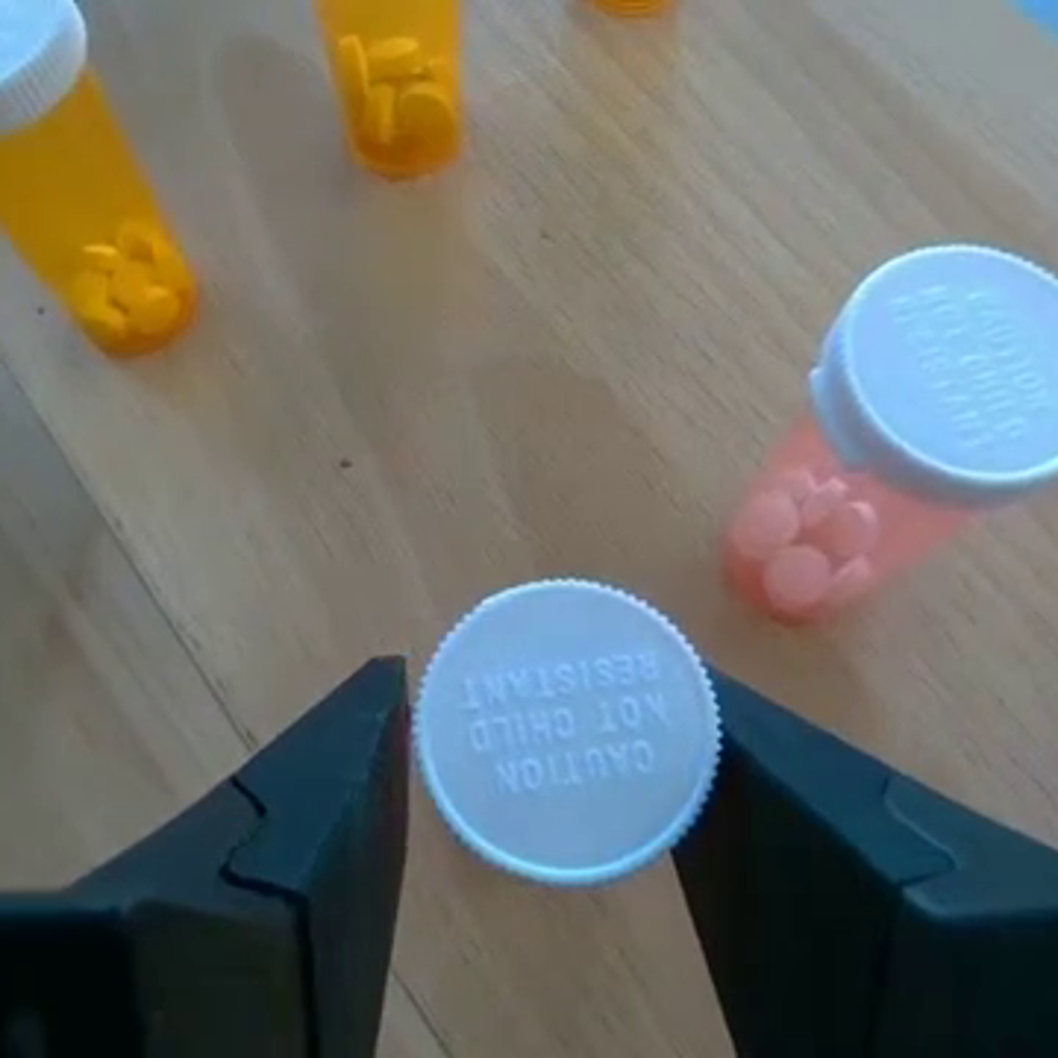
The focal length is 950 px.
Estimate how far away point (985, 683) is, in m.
0.142
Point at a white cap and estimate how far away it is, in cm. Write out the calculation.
Location: (568, 721)
Edge pixels: (415, 733), (718, 733)
Size in pixels = 718 - 415 = 303 px
True size ≈ 2.6 cm
Distance = focal length × true size / size in pixels = 950 × 2.6 / 303 = 8.2 cm
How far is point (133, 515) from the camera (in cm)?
15.6
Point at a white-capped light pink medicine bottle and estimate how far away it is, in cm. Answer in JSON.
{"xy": [959, 383], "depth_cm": 9.1}
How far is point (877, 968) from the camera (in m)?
0.061
